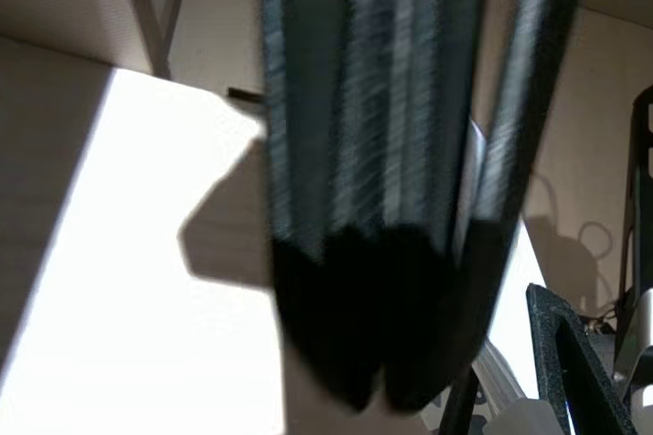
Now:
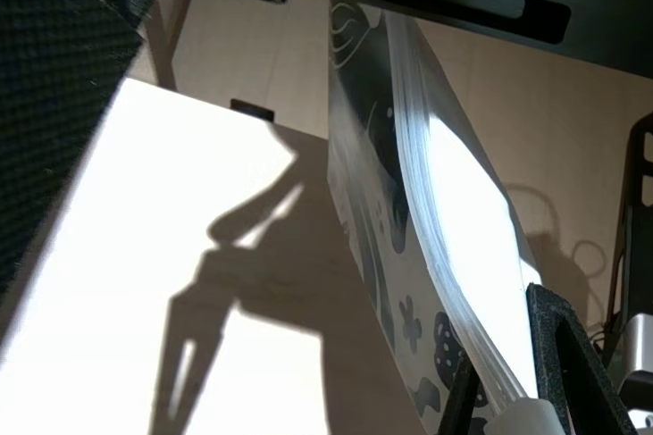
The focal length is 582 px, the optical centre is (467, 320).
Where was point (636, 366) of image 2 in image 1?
[651, 341]
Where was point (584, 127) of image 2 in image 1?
[585, 106]
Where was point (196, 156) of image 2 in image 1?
[197, 145]
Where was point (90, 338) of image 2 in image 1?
[100, 334]
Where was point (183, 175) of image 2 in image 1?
[184, 165]
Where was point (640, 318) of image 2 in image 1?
[652, 292]
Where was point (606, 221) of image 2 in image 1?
[612, 200]
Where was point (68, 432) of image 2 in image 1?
[84, 429]
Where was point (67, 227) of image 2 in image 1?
[70, 222]
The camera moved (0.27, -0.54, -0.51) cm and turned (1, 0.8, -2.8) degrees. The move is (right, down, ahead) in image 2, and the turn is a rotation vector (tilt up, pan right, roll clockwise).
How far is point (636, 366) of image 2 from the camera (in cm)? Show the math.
Match in image 1: (651, 341)
Lens distortion: small
With the camera's turn undone = (651, 341) rotated by (-1, -0.8, 2.8) degrees = (641, 360)
Parallax in y = 360 - 366 = -6 px, too small to triangulate
Estimated depth ≈ 48.3 cm
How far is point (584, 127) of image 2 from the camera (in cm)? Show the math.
Match in image 1: (585, 106)
Lens distortion: small
With the camera's turn undone = (585, 106) rotated by (-1, -0.8, 2.8) degrees = (586, 124)
Parallax in y = 124 - 127 = -3 px, too small to triangulate
Estimated depth ≈ 139.5 cm
